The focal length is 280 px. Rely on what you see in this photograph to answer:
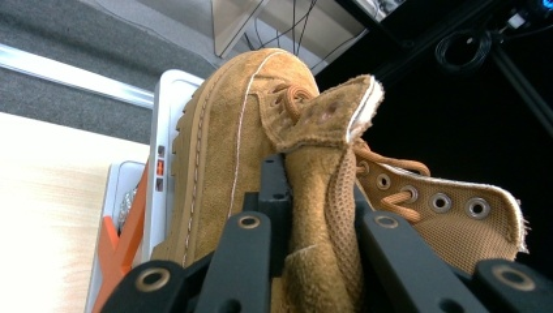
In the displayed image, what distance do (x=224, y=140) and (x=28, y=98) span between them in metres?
1.086

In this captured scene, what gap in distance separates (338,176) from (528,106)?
1.128 m

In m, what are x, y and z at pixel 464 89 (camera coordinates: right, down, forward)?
(0.683, -0.240, 1.006)

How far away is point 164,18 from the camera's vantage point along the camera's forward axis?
1.494 meters

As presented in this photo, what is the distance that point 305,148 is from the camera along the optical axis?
91 mm

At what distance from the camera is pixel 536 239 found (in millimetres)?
896

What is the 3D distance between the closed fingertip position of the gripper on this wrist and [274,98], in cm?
5.3

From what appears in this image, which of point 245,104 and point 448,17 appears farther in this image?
point 448,17

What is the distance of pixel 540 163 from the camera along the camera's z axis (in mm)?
882

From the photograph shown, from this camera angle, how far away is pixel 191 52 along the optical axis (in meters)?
1.501

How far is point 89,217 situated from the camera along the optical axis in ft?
1.001

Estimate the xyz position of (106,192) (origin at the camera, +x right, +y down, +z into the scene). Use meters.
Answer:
(-0.192, 0.041, 0.319)

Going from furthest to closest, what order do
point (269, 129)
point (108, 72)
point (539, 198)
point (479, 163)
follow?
point (108, 72) → point (479, 163) → point (539, 198) → point (269, 129)

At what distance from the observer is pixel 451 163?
1048 millimetres

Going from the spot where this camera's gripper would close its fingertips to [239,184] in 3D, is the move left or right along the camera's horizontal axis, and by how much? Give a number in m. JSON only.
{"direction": "left", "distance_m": 0.027}

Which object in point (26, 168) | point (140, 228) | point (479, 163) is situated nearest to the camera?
point (140, 228)

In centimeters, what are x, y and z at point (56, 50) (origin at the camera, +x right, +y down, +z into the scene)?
(-80.5, -39.1, 103.3)

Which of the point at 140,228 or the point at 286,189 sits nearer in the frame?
the point at 286,189

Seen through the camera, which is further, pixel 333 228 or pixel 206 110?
pixel 206 110

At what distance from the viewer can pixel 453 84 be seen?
40.52 inches

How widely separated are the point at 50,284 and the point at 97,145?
0.521 feet

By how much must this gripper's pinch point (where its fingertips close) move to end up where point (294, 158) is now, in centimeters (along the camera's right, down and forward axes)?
(-0.4, -0.6, -1.9)

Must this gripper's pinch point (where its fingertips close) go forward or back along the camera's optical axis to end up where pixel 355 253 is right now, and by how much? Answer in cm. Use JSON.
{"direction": "back", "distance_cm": 4.2}

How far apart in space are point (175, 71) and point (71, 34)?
1.184 meters

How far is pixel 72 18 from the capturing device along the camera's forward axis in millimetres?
1138

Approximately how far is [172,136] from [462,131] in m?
1.111

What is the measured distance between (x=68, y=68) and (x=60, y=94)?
124mm
